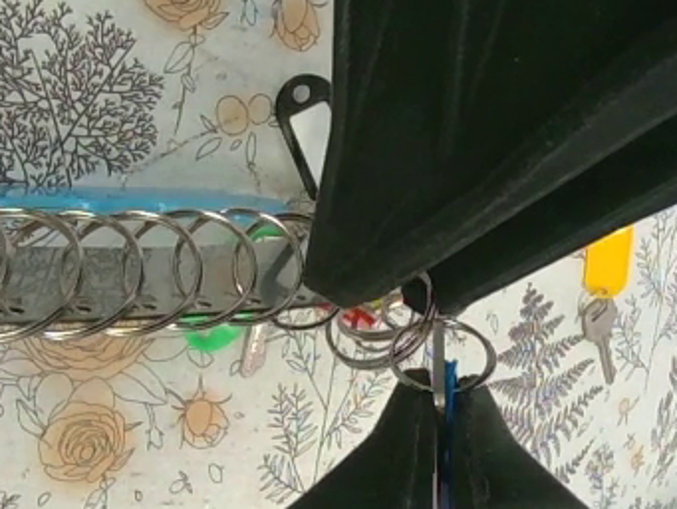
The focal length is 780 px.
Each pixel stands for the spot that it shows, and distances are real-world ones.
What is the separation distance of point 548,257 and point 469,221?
0.029m

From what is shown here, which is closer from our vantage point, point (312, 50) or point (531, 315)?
point (312, 50)

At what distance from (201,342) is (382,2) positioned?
0.173 metres

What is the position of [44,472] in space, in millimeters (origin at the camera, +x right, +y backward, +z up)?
(-90, -251, -67)

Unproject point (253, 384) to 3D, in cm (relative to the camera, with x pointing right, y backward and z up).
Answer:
(-3.0, -28.4, -4.7)

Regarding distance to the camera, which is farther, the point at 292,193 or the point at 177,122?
the point at 292,193

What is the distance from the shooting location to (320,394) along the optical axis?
0.983ft

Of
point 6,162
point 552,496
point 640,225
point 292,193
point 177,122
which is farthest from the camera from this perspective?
point 640,225

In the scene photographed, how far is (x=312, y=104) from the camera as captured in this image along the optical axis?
0.892 ft

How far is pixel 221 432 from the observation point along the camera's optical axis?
0.280 metres

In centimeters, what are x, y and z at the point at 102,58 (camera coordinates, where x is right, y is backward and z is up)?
(-6.7, -23.7, 5.6)

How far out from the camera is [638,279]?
15.43 inches

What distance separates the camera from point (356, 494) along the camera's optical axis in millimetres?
85

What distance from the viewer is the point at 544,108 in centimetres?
9.9

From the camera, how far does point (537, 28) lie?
100 mm

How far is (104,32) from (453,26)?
0.157 metres

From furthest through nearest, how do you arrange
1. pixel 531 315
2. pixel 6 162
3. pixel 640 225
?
pixel 640 225 > pixel 531 315 > pixel 6 162

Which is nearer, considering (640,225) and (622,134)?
(622,134)

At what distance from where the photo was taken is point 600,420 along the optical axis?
39.8 centimetres

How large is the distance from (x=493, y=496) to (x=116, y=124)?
19.0 centimetres

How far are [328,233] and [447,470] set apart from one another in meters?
0.046

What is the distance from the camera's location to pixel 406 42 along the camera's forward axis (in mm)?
117

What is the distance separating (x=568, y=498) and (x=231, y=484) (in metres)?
0.220
